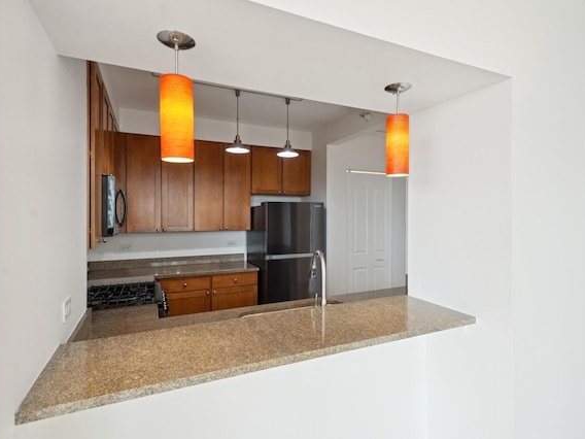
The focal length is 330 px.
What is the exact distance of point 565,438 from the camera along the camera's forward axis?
60.7 inches

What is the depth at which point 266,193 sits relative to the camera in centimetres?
419

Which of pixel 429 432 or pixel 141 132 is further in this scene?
pixel 141 132

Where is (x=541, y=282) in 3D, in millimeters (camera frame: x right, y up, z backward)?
(1133, -288, -1460)

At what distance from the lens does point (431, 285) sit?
1759 mm

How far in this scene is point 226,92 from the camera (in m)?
3.14

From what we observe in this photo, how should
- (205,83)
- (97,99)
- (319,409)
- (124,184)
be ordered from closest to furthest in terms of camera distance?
(319,409) → (97,99) → (205,83) → (124,184)

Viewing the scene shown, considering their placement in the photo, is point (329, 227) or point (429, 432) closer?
point (429, 432)

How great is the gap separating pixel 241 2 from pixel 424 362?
1.87 metres

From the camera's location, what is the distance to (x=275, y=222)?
12.2 ft

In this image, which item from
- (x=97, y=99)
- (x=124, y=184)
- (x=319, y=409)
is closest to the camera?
(x=319, y=409)

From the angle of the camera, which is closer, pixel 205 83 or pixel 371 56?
pixel 371 56

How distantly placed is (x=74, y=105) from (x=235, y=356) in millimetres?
1272

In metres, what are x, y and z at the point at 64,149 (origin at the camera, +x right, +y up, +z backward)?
(-0.87, 0.27, -1.28)

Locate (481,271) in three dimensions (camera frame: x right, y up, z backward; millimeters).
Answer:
(876, -241, -1494)

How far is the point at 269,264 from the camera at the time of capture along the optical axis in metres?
3.67

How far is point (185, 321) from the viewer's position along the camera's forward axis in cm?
175

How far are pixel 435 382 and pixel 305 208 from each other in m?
2.42

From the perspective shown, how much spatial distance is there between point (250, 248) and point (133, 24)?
333 cm

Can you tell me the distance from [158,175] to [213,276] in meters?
1.27

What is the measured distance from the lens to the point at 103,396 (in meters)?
0.90

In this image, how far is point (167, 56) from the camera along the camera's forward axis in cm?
123

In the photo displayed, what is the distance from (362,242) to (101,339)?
3.54 metres
